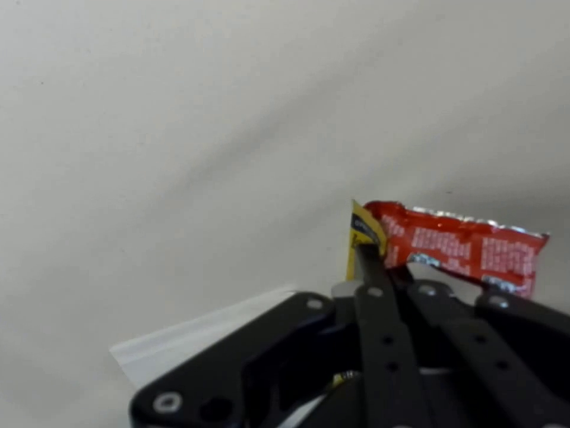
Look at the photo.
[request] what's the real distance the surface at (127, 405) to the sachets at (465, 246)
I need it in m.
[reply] 0.250
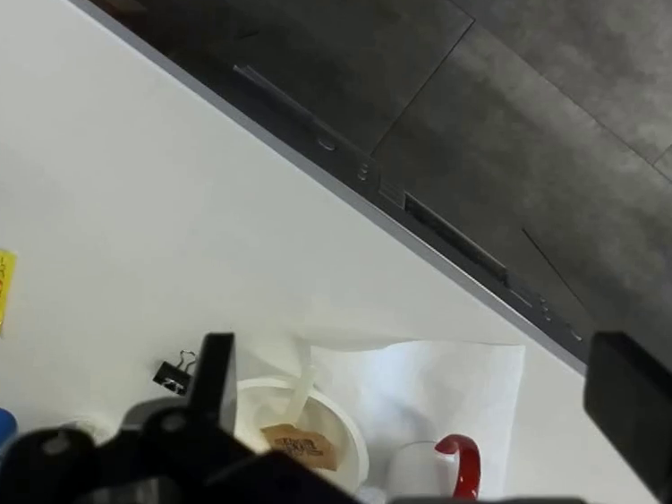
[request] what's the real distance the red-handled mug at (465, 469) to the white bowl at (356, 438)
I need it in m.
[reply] 0.084
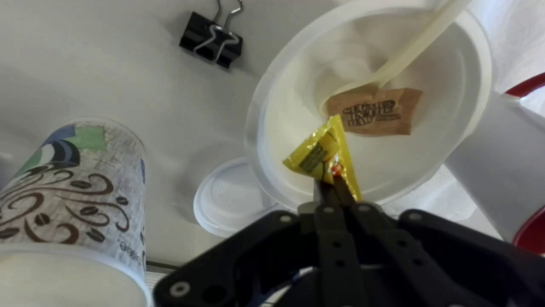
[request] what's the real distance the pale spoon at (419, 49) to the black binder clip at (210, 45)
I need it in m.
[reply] 0.117
